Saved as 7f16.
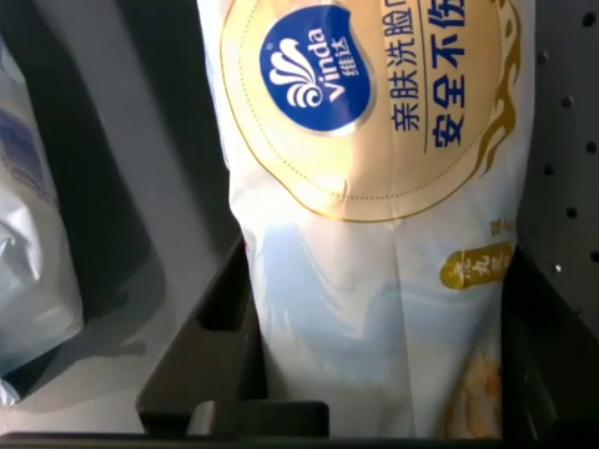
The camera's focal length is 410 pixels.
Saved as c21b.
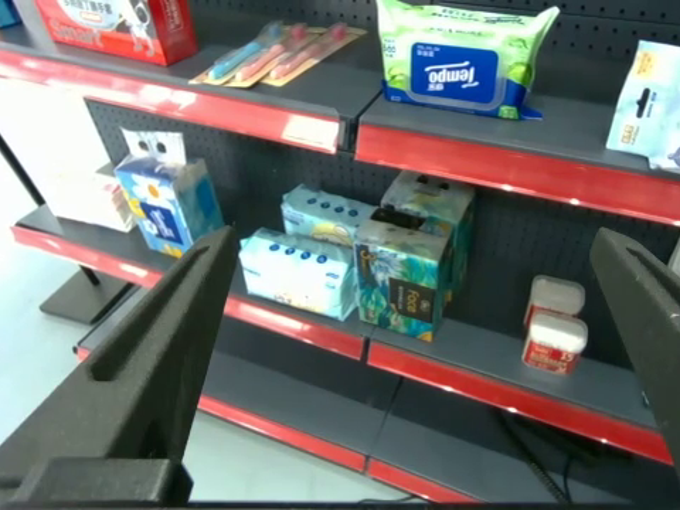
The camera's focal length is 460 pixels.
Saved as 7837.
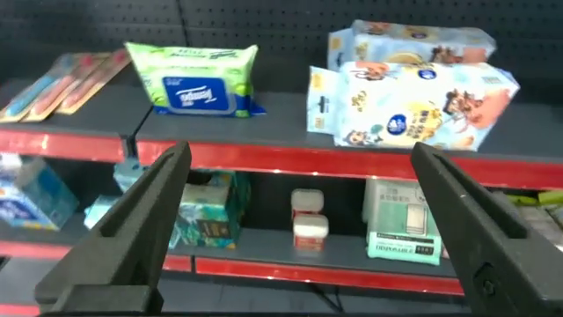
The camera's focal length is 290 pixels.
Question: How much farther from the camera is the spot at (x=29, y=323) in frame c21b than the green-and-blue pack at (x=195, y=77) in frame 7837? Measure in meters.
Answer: 0.989

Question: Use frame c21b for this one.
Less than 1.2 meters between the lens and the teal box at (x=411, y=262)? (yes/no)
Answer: Yes.

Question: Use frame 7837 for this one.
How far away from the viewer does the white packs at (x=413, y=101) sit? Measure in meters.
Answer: 0.361

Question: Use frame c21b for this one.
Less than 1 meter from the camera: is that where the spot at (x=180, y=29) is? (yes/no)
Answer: Yes.

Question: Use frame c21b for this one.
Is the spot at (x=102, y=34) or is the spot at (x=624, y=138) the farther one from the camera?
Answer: spot at (x=102, y=34)

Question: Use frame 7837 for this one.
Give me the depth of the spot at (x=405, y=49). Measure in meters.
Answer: 0.448

